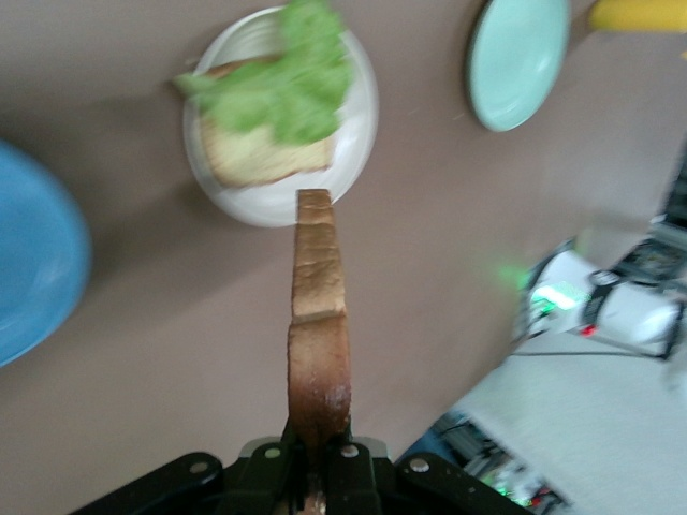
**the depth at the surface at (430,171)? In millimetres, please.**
I'd estimate 588 mm.

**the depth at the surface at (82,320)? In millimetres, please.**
I'd estimate 377 mm.

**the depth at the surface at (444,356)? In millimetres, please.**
I'd estimate 851 mm.

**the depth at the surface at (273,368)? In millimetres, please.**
I'd estimate 556 mm.

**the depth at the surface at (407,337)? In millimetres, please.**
I'd estimate 730 mm.

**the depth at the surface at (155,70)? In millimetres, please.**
I'd estimate 333 mm.

